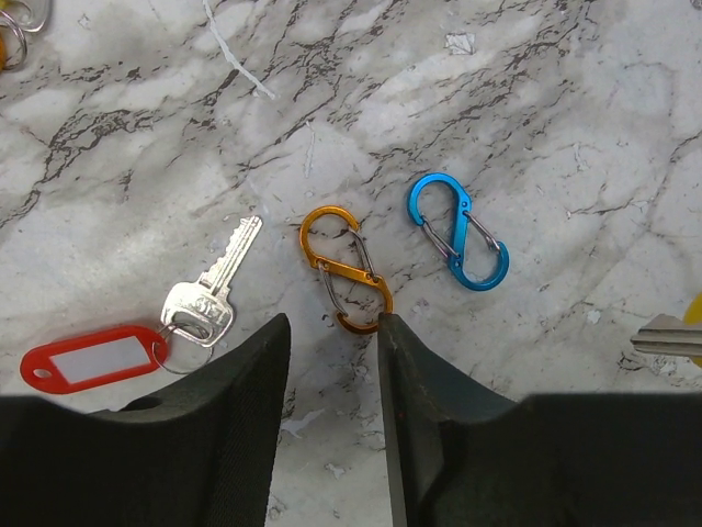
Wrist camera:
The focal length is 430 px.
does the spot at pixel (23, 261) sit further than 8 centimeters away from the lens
Yes
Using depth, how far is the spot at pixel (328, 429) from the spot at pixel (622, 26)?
~19.7 centimeters
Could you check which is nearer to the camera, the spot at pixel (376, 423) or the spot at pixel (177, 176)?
The spot at pixel (177, 176)
